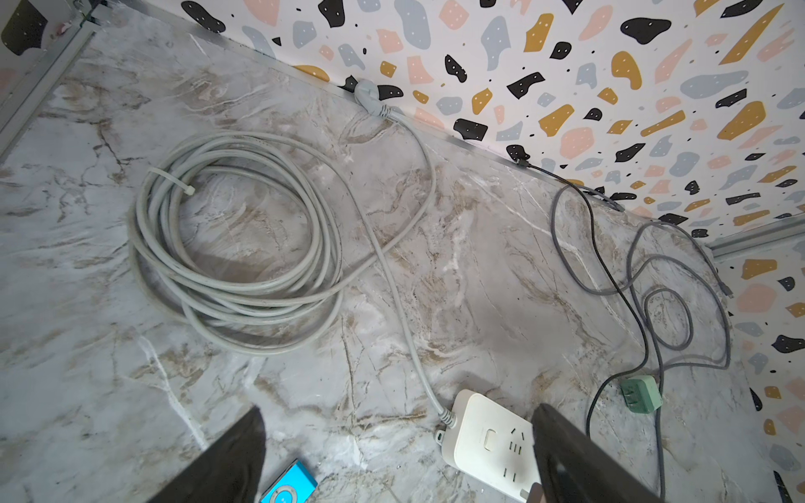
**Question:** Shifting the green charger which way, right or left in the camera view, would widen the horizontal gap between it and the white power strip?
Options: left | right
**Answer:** right

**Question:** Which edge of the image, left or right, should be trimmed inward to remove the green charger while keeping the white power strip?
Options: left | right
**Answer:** right

